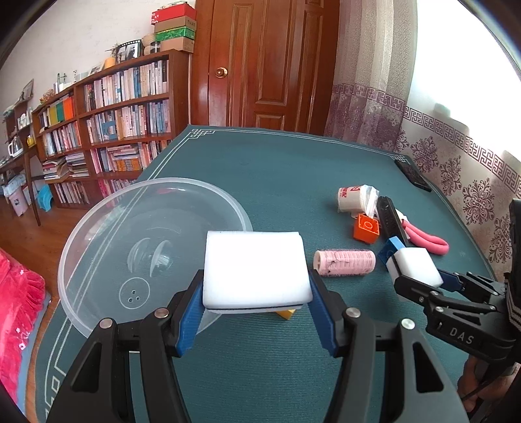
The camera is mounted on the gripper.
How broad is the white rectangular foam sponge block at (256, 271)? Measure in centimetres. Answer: Approx. 5.7 cm.
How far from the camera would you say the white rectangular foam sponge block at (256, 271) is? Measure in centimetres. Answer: Approx. 10.5 cm.
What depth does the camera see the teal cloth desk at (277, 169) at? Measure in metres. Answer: Approx. 0.369 m.
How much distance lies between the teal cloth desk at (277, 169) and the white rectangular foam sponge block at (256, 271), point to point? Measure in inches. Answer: Approx. 11.6 in.
